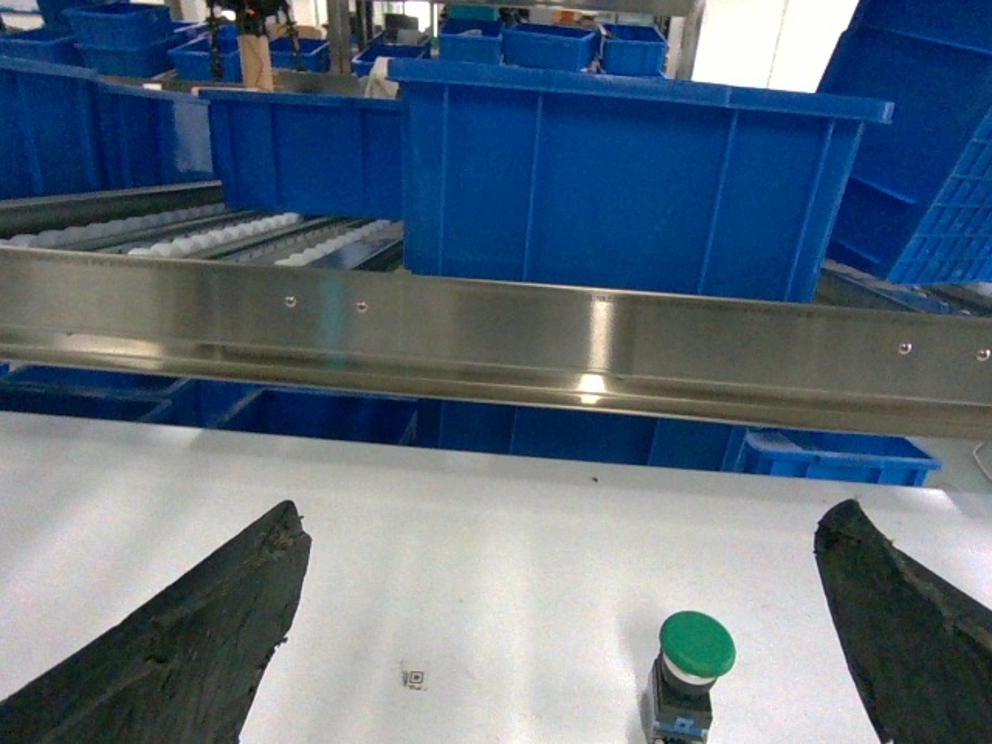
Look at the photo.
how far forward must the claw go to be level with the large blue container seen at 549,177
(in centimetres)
39.0 cm

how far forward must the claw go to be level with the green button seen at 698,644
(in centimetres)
13.1 cm

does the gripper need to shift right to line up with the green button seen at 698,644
Yes

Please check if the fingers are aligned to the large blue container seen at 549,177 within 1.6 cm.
No

